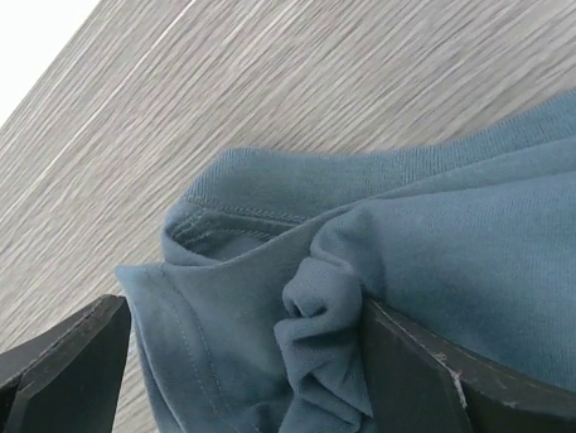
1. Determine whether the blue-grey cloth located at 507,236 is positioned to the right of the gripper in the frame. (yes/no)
Yes.
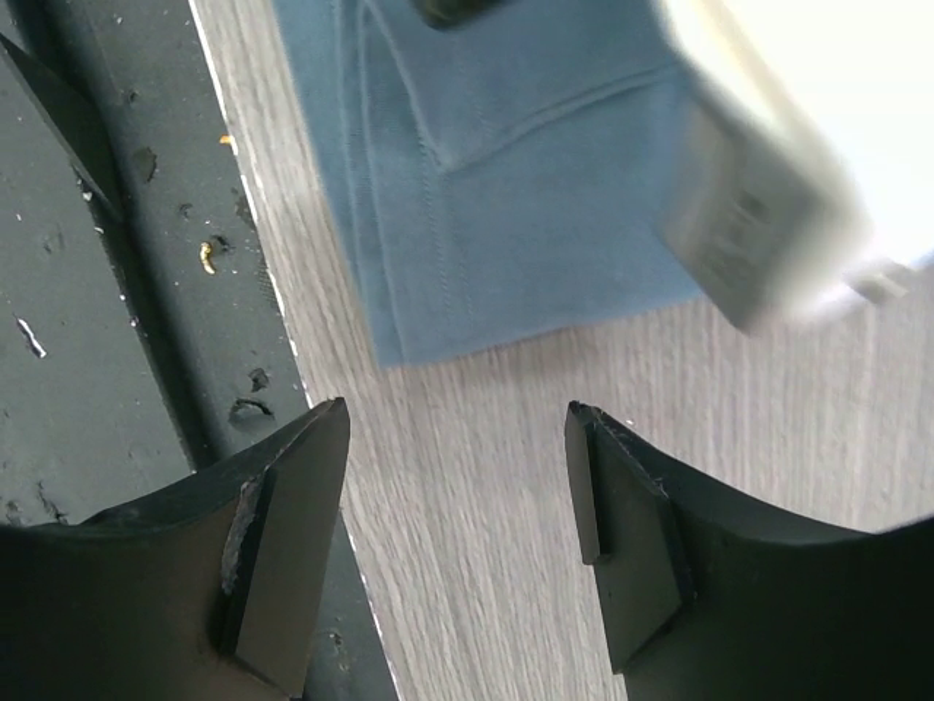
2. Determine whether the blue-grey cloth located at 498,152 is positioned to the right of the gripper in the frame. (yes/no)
Yes.
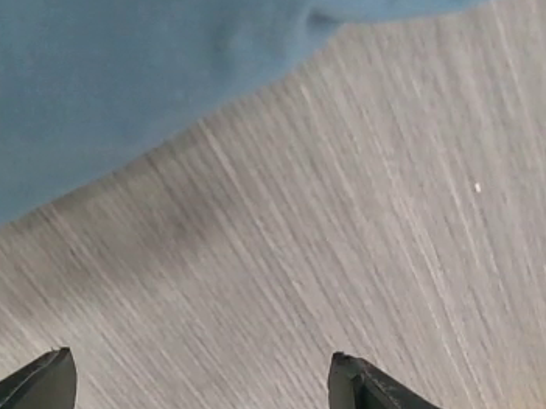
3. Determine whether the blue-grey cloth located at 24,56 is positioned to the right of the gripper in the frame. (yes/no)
No.
